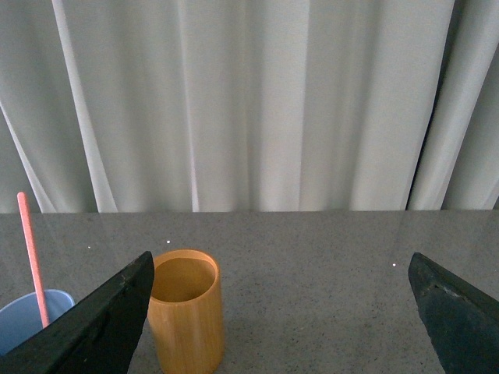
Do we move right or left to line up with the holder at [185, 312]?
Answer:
My answer: left.
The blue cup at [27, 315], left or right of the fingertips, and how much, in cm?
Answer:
24.3 centimetres to the left or so.
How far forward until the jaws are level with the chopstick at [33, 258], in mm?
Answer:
The chopstick at [33, 258] is 166 millimetres ahead.
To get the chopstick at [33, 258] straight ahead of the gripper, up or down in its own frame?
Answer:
Go down.
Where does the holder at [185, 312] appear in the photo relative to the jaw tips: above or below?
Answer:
The holder at [185, 312] appears below the jaw tips in the photo.
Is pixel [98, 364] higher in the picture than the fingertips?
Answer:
No.
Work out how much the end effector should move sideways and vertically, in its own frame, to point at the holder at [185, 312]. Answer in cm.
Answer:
The gripper should go 6.8 centimetres to the left and 17.3 centimetres down.
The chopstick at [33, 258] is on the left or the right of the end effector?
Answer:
Left, I think.
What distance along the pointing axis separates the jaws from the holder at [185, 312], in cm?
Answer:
11.7 centimetres more.
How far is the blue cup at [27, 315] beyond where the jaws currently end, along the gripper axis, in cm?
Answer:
Roughly 13.8 centimetres.
